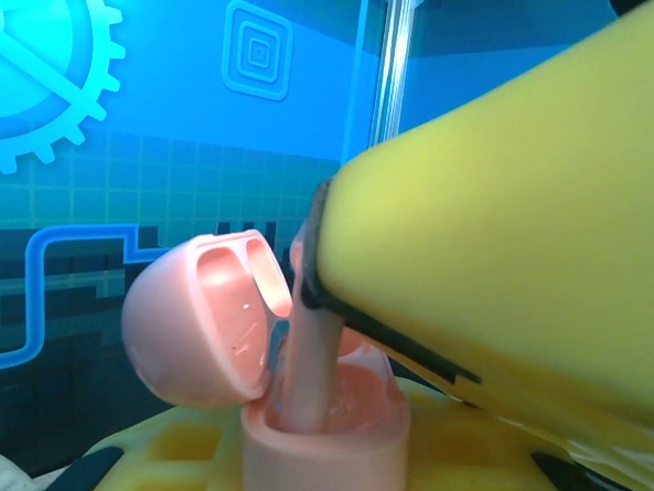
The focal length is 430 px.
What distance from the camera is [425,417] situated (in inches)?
3.04

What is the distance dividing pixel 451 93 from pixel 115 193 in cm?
54.1

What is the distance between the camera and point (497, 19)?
65.8cm

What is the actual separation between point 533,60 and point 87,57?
58.8 cm

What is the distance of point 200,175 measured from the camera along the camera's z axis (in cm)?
57.3

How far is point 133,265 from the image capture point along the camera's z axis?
531 millimetres

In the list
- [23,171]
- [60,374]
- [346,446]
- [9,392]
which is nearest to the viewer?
[346,446]

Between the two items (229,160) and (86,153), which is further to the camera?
(229,160)

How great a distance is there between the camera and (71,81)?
444 mm

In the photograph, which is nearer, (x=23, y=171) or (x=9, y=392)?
(x=23, y=171)

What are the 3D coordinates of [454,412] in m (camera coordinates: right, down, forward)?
(0.023, 0.030, 0.076)

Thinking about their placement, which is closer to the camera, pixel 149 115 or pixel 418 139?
pixel 418 139

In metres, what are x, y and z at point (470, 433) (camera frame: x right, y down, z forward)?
(0.025, 0.032, 0.073)

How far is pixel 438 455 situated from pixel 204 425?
0.043 metres

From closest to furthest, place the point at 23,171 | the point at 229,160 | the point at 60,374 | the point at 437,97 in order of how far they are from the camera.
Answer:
1. the point at 23,171
2. the point at 60,374
3. the point at 229,160
4. the point at 437,97

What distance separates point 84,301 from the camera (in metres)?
0.496

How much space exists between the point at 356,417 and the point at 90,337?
0.534 metres

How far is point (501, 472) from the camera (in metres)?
0.066

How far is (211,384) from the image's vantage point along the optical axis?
0.234 feet

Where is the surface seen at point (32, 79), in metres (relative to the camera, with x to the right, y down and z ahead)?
(-0.294, -0.165, 0.420)

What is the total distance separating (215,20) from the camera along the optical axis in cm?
54.4

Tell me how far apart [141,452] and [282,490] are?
0.028 m

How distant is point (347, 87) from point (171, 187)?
0.361 meters
